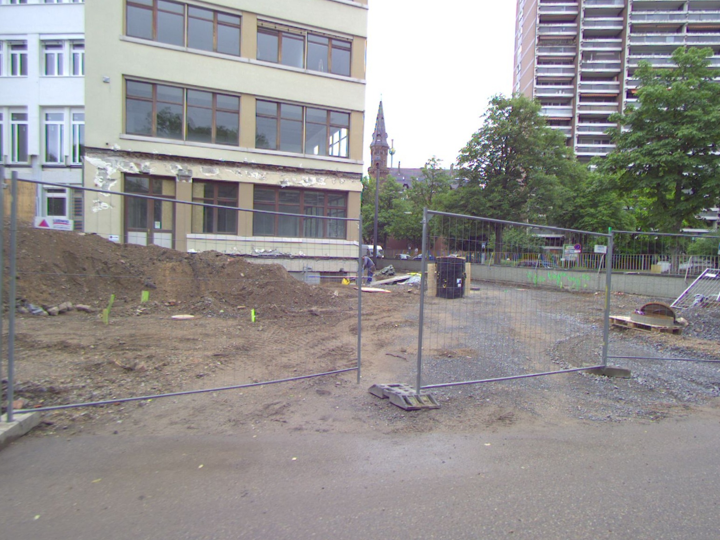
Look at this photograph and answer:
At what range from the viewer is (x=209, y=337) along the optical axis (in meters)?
7.33

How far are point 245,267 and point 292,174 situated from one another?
11628mm

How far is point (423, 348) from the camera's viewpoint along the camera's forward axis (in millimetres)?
7526

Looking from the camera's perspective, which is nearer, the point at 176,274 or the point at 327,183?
the point at 176,274

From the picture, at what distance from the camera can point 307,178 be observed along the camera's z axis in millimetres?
24098

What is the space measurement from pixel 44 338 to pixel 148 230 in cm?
1621

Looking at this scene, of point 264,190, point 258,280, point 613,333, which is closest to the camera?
point 613,333

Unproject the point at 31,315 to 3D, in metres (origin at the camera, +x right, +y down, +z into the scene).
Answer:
(-5.84, 0.77, 8.17)

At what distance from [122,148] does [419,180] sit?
1111 inches

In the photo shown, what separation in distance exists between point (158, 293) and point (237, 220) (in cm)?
1179

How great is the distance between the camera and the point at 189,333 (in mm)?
7557

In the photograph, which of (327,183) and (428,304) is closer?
(428,304)

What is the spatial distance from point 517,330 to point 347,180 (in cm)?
1682

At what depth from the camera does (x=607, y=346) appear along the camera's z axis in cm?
819

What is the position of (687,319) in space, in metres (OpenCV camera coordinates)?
(7.19, 1.04, 10.06)

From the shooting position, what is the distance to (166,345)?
6.84 metres

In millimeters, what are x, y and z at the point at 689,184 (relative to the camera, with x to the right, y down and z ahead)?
(14989, -3734, 20802)

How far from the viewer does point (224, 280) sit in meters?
12.5

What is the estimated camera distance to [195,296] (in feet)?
35.9

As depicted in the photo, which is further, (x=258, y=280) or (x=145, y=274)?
(x=258, y=280)

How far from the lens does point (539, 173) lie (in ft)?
96.8

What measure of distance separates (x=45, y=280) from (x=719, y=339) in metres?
14.2

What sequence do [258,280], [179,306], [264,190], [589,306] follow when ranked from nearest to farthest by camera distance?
[179,306] → [258,280] → [589,306] → [264,190]
